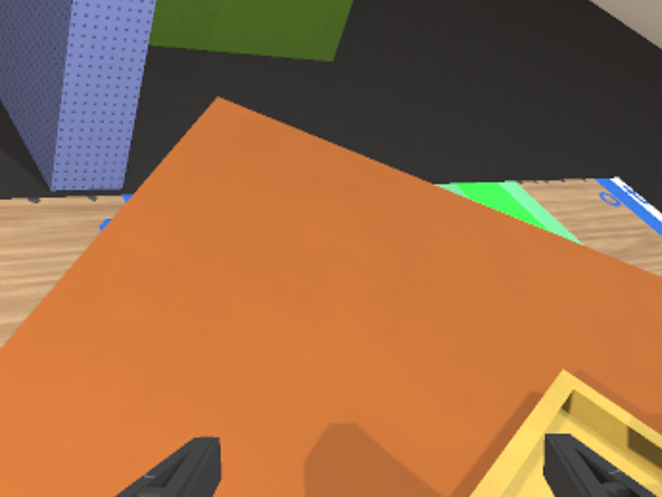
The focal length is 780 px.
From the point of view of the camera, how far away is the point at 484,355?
0.875 feet

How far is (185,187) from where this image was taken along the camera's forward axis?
0.293 m

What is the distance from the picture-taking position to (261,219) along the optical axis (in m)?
0.291

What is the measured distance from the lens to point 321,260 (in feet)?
0.927

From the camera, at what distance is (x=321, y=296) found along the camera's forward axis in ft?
0.870

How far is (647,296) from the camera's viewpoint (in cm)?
34.1

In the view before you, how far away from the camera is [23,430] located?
0.186 m

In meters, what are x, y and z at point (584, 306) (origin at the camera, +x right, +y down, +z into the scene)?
(0.105, 0.024, 0.316)

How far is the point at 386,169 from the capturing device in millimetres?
357

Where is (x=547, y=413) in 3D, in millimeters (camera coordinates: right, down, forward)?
(67, 51, 232)

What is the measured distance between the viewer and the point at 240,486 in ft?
0.628
